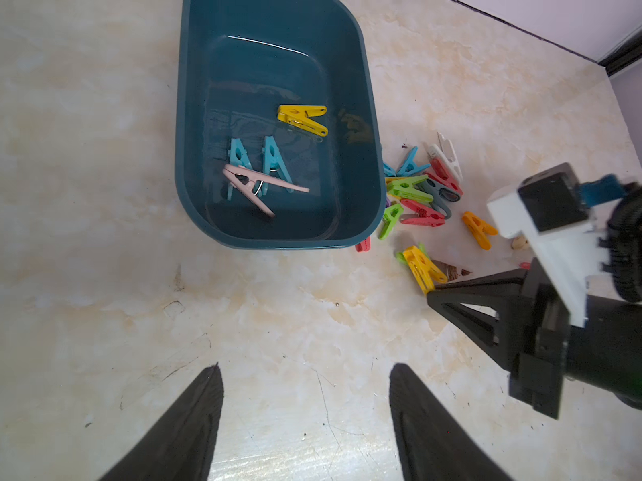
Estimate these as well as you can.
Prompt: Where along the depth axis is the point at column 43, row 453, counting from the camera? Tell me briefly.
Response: That's 0.162 m.

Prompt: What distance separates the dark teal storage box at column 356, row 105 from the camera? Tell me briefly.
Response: Around 0.263 m.

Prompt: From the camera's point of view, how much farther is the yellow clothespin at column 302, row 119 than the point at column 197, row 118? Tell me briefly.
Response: Around 0.049 m, I think.

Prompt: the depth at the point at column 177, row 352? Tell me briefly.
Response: 0.202 m.

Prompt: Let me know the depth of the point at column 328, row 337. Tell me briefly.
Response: 0.251 m or so.

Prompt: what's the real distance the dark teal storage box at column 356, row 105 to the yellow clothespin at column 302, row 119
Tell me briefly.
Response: ~0.055 m

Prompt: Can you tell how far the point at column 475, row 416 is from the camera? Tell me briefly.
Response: 0.292 m, roughly.

